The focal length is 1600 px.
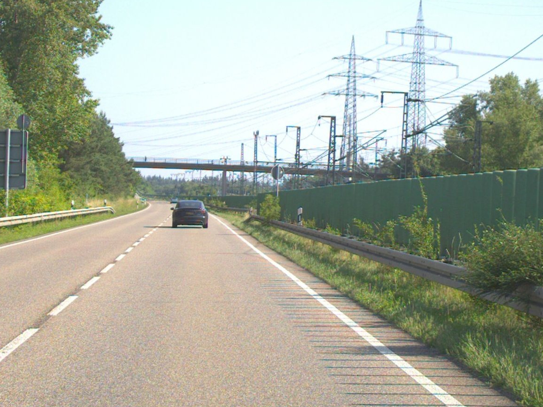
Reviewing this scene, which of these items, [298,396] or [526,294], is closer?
[298,396]

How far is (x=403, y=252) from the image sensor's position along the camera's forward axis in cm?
2752

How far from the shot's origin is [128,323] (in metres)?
19.0

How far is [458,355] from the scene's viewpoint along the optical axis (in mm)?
15759

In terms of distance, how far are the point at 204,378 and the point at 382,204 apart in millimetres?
20393

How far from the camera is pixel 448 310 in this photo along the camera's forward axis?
64.6 feet

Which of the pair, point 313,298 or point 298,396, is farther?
point 313,298

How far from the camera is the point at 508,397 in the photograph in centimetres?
1256

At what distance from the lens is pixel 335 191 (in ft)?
149

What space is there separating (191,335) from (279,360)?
105 inches

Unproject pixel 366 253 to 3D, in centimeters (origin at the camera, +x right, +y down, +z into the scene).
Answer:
(207, 107, 3496)

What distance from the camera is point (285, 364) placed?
14787 mm

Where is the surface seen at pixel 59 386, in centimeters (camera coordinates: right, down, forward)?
(-168, 144, 1265)

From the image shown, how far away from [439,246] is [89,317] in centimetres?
698

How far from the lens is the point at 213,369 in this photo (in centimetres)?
1420

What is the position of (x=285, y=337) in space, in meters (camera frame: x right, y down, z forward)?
(0.16, 1.46, 17.48)

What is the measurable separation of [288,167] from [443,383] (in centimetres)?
5540

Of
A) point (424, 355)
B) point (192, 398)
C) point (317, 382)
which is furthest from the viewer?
point (424, 355)

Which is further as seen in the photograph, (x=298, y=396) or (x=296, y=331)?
(x=296, y=331)

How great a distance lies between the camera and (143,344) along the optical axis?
16418 millimetres

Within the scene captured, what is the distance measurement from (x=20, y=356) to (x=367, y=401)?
13.4 feet

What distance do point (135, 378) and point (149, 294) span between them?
11.2m

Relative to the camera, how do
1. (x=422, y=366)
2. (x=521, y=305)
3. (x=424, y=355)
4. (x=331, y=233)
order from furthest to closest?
(x=331, y=233), (x=521, y=305), (x=424, y=355), (x=422, y=366)
